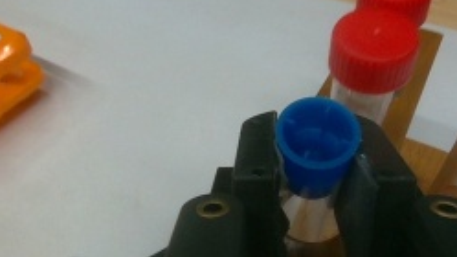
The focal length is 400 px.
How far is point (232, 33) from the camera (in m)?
0.320
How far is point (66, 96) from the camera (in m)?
0.275
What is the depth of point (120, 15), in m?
0.343
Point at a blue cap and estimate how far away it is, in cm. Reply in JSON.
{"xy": [318, 125], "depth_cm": 8.3}
